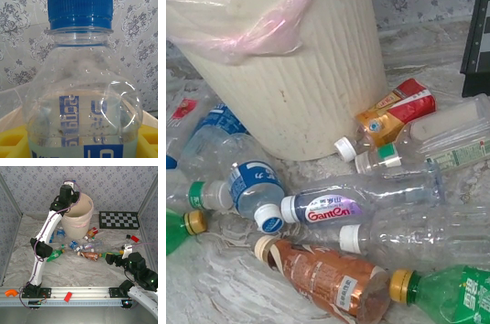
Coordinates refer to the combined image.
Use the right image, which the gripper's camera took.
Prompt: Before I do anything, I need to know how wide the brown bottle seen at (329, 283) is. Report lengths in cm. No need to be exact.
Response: Best guess: 5 cm.

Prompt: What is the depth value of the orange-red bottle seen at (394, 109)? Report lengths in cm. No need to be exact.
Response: Depth: 43 cm.

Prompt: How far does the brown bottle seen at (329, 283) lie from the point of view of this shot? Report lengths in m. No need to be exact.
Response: About 0.32 m from the camera.

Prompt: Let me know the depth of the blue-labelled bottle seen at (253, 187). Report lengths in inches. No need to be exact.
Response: I'd say 17 in.

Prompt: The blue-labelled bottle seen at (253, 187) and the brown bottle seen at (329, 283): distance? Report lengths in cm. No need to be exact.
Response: The distance is about 16 cm.

